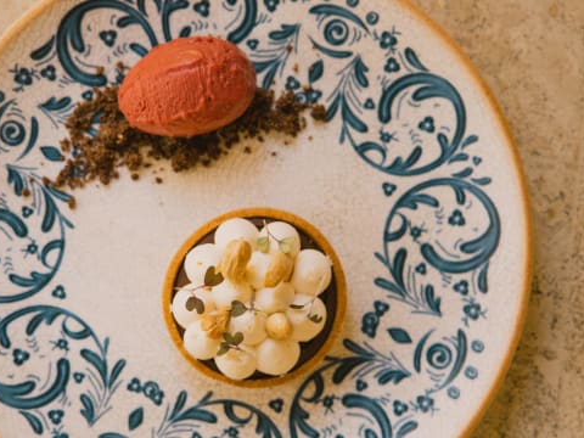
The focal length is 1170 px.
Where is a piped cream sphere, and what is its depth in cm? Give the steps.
Pixel: (304, 316)
Edges: (303, 341), (309, 296)
Size in pixels = sqrt((309 - 303)^2 + (341 - 296)^2) = 45 px
True size ≈ 2.0 cm
Depth = focal length * true size / size in pixels = 1170 * 2.0 / 45 = 52.0 cm
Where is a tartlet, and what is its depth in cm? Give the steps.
Pixel: (254, 298)
Edges: (172, 335), (337, 259)
Size in pixels = sqrt((337 - 172)^2 + (335 - 259)^2) = 182 px
True size ≈ 7.9 cm
Depth = focal length * true size / size in pixels = 1170 * 7.9 / 182 = 50.8 cm
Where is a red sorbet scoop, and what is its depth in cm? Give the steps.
Pixel: (187, 86)
Edges: (119, 105), (254, 71)
Size in pixels = sqrt((254 - 119)^2 + (105 - 71)^2) = 139 px
True size ≈ 6.1 cm
Depth = focal length * true size / size in pixels = 1170 * 6.1 / 139 = 51.3 cm
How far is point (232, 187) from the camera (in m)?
0.540
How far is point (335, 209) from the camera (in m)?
0.540
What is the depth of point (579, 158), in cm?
56.2
